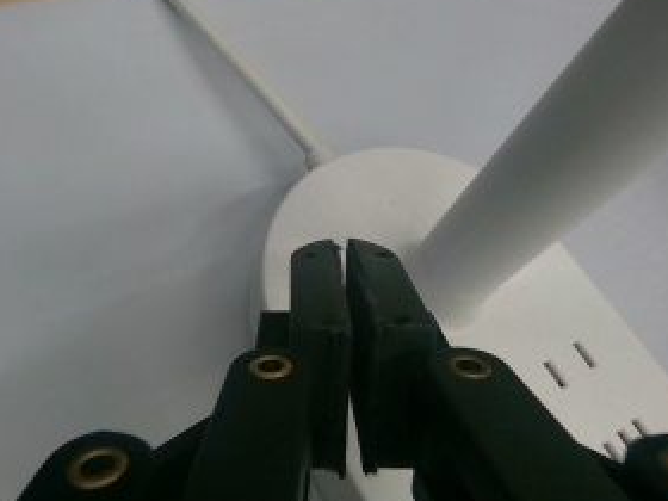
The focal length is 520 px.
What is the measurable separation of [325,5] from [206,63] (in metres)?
0.073

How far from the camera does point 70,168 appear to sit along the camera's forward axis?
16.9 cm

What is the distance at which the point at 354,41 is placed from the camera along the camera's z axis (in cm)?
23.7

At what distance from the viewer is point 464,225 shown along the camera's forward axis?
11.7cm

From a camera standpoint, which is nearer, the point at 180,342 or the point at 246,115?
the point at 180,342

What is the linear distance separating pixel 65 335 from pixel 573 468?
13.6cm

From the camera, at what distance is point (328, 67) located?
225 millimetres

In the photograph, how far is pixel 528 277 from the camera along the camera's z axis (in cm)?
15.8

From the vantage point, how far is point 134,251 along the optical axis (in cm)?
16.1

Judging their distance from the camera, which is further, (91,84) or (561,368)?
(91,84)

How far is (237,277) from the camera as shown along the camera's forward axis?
167 millimetres

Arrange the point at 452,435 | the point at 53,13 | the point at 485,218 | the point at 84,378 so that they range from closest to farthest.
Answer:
the point at 452,435
the point at 485,218
the point at 84,378
the point at 53,13

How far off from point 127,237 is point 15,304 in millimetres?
38

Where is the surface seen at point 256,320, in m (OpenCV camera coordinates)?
(-0.022, 0.020, 0.144)

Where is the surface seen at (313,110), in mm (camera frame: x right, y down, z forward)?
(-9, -57, 211)

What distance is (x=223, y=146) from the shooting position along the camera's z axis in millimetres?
189

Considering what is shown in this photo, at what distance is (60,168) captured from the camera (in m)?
0.168

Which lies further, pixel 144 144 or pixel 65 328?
pixel 144 144

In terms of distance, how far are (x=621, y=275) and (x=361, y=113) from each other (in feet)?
0.401

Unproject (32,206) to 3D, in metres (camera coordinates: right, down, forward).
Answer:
(-0.097, -0.014, 0.159)

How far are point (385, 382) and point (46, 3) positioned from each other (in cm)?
21.2

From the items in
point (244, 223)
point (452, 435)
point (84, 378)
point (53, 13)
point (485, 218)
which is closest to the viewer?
point (452, 435)

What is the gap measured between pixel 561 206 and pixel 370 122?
5.04 inches
